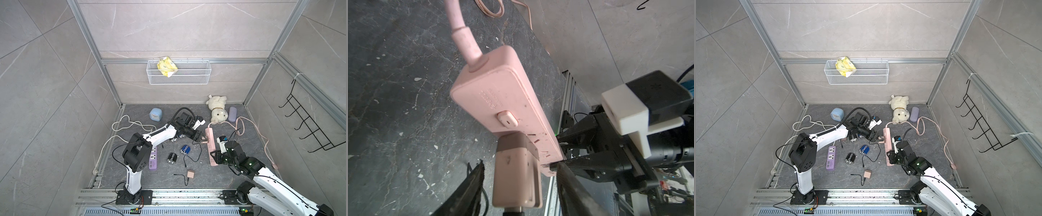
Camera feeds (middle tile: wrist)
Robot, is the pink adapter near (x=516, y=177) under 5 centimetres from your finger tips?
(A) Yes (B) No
(A) Yes
